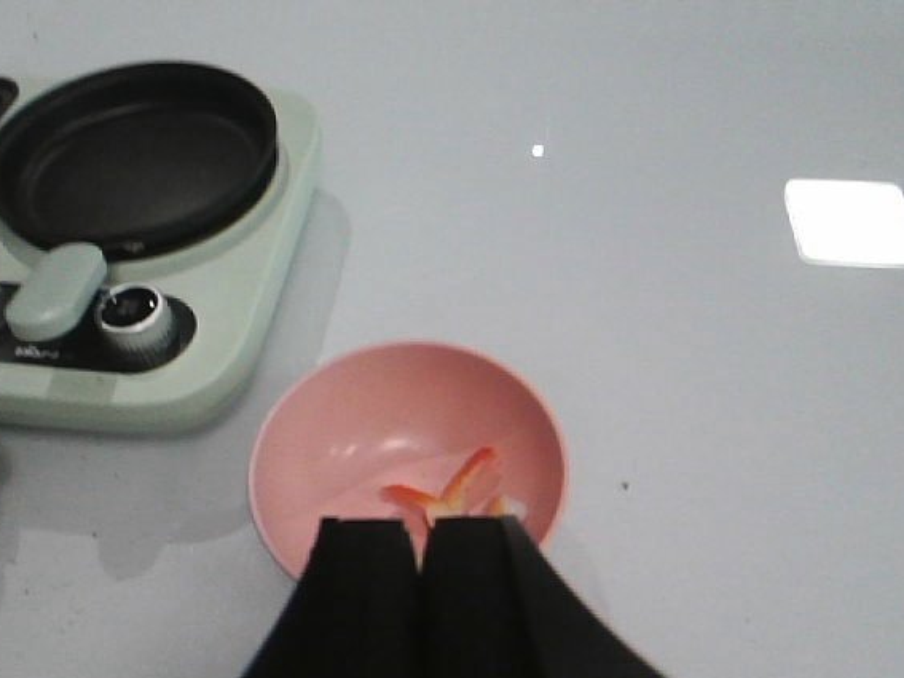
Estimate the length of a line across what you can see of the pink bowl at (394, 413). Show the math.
True size ≈ 13.3 cm
Opposite edges: (249, 473), (557, 429)
Apparent size = √((557 − 249)² + (473 − 429)²) = 311 px
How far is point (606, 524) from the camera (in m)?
0.38
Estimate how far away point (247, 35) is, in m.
0.66
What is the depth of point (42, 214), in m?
0.43
